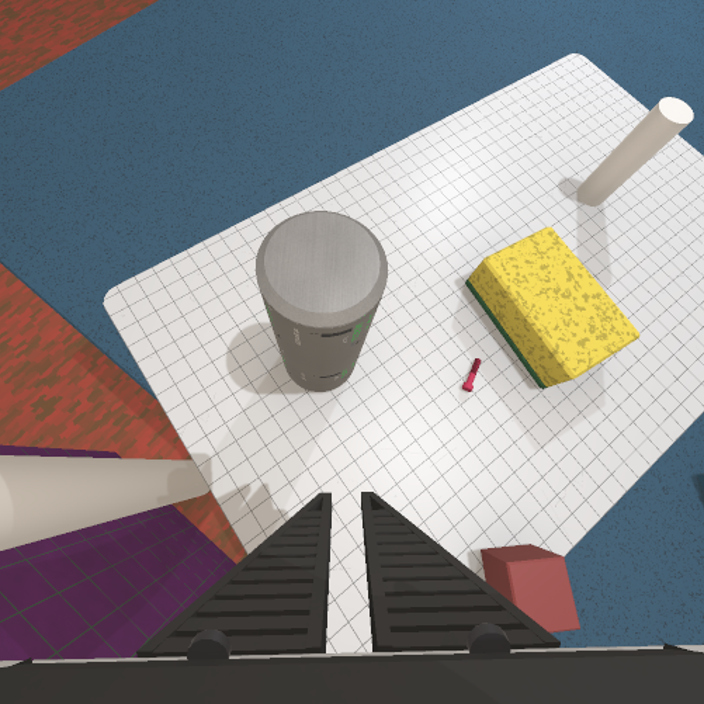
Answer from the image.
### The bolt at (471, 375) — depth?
26.3 cm or so.

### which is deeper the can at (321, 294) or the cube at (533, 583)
The cube is more distant.

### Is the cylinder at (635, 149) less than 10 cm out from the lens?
No

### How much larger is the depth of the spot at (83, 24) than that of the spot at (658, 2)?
Something like 94.5 cm.

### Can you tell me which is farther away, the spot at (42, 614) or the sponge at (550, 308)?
That's the spot at (42, 614).

